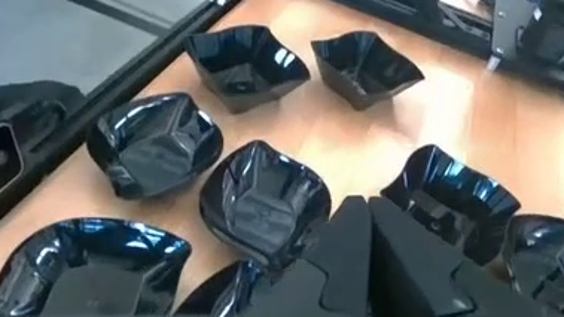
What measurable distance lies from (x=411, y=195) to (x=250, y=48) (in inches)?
7.93

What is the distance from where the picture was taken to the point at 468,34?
0.550 m

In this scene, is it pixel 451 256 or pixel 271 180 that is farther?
pixel 271 180

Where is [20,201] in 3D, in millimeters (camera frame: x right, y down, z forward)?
(-166, 27, 318)

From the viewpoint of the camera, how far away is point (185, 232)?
314mm

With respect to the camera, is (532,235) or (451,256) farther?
(532,235)

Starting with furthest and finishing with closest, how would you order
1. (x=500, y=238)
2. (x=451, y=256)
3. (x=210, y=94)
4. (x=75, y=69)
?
1. (x=75, y=69)
2. (x=210, y=94)
3. (x=500, y=238)
4. (x=451, y=256)

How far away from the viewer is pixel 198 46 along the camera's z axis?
1.411 feet

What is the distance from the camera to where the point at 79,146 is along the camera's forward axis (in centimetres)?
36.1

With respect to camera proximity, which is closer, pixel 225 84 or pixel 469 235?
pixel 469 235

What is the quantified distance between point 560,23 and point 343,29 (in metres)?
0.240

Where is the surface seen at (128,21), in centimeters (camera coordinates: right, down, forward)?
(-58.9, -53.1, 188.9)

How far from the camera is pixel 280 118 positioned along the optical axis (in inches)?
16.46

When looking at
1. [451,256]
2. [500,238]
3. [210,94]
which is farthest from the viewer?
[210,94]

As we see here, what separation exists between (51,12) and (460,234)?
1914 mm

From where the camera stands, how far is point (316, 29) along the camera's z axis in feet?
1.758

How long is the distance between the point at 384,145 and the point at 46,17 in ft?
5.841

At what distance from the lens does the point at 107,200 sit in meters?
0.326

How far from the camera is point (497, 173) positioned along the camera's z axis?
0.425 meters

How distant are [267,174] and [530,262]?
0.646 feet

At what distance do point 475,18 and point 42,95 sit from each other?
499mm

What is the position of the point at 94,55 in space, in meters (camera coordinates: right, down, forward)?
(-0.654, -0.361, 1.722)

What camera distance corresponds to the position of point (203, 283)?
26.9 centimetres
